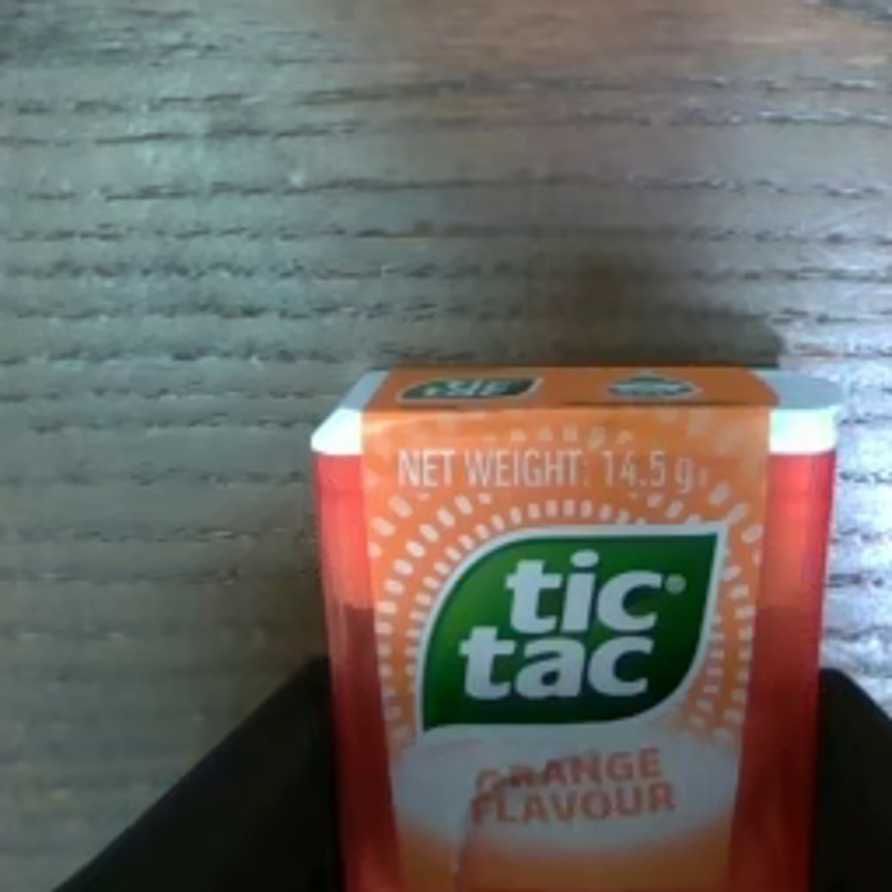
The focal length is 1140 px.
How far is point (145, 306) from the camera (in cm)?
9.5
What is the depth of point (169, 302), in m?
0.10
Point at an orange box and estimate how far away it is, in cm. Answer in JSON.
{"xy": [571, 508], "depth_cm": 8.1}
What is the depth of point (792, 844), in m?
0.07
